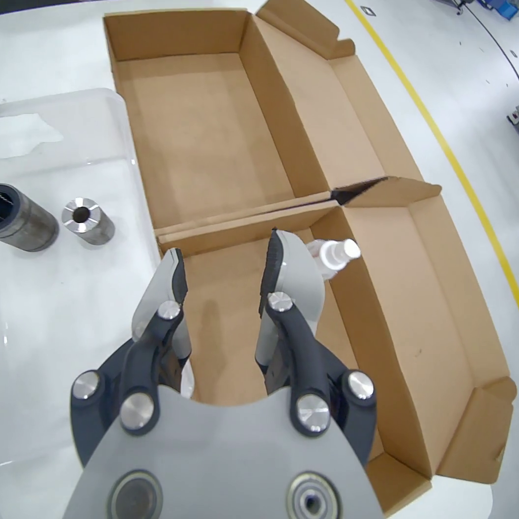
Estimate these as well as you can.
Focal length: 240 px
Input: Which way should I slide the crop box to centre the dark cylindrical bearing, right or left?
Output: left
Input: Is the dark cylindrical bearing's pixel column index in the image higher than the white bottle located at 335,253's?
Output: no
